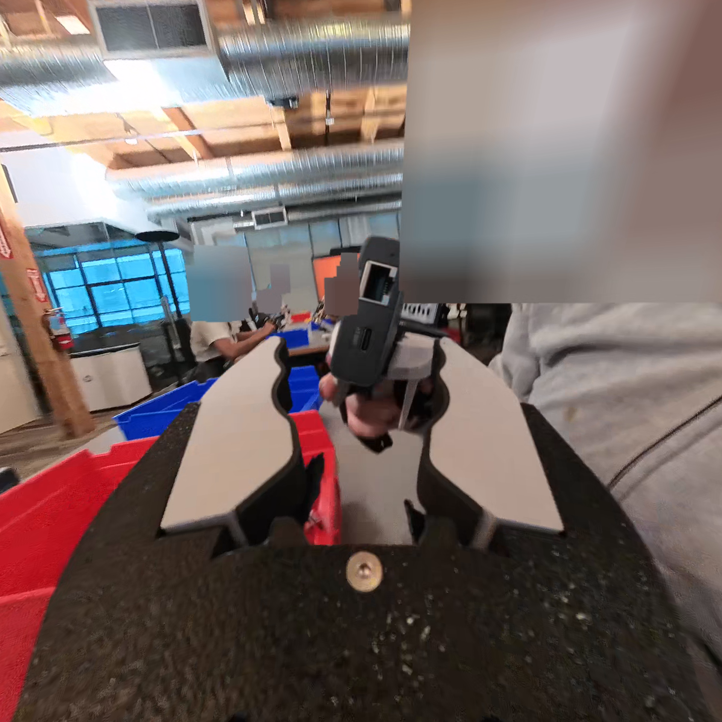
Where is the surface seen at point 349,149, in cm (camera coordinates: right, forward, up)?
(-16.0, 437.1, 305.7)

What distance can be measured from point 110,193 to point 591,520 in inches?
229.06

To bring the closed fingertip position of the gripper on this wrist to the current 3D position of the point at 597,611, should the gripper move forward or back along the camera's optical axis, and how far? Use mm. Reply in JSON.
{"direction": "back", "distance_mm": 95}

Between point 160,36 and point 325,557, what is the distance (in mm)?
3032

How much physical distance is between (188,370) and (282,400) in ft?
7.474

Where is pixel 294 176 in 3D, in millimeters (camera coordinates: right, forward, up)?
(-982, 4483, 2735)

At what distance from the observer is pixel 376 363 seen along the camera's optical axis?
4.96 inches

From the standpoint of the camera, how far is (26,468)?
8.007ft

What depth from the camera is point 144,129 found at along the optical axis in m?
3.869

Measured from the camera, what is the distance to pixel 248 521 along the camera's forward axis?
0.063 meters

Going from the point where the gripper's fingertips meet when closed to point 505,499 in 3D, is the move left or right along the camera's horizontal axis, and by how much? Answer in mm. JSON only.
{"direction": "right", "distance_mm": 30}

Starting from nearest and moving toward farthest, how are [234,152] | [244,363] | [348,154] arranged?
[244,363] < [348,154] < [234,152]

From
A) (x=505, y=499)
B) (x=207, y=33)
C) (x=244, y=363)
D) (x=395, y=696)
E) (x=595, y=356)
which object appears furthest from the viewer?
(x=207, y=33)

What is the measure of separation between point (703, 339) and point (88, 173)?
18.679 ft

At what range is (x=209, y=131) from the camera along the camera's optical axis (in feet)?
10.917

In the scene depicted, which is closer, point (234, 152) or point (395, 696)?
point (395, 696)

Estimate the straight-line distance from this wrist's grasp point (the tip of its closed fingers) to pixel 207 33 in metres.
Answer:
2.875

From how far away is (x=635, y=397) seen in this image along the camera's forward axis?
185 mm

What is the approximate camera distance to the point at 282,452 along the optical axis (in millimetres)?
74

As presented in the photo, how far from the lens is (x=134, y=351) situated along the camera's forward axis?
13.500 ft

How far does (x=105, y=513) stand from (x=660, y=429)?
0.237 meters

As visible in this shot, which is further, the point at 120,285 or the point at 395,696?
the point at 120,285

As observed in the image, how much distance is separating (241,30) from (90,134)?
10.353 ft

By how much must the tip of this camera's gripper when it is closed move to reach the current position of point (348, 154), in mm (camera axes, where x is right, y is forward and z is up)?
(-188, 4244, 2983)

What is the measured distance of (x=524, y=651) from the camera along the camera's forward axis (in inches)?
1.63

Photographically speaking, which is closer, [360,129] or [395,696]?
[395,696]

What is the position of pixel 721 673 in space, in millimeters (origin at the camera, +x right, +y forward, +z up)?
(194, 163, -168)
